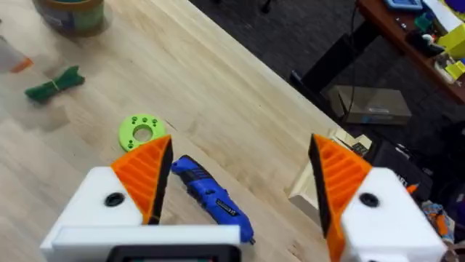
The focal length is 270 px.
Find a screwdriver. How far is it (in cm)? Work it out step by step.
Position in the image: (211, 196)
Edges: (206, 210), (226, 191)
Span in the image = sqrt((226 - 206)^2 + (210 - 191)^2) = 28 px
Actual span ≈ 5.2 cm
Depth = focal length * actual span / span in the image = 270 * 5.2 / 28 = 50.1 cm
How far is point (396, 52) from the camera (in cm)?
253.0
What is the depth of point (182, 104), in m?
0.601
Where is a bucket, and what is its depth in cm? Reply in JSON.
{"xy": [71, 13], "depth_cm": 52.3}
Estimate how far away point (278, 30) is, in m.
2.145
